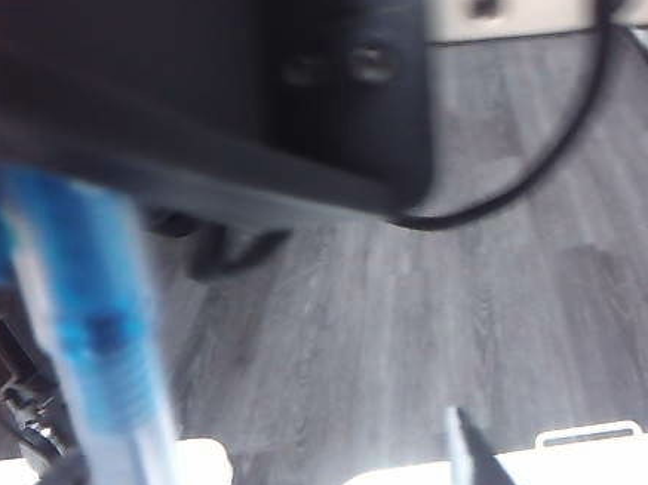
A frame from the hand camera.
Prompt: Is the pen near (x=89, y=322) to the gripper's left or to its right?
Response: Left!

